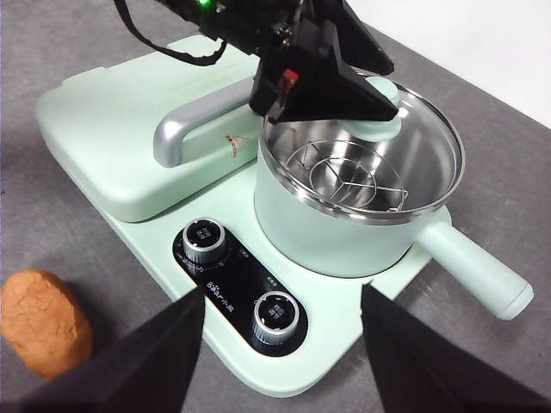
(1) hand lined up w/ the dials @ (x=204, y=240) to within 3.7 cm? Answer yes or no.
Solution: No.
(2) Tell me how much farther the gripper must advance to line up with the dials @ (x=204, y=240). Report lengths in cm.
Solution: 17.3 cm.
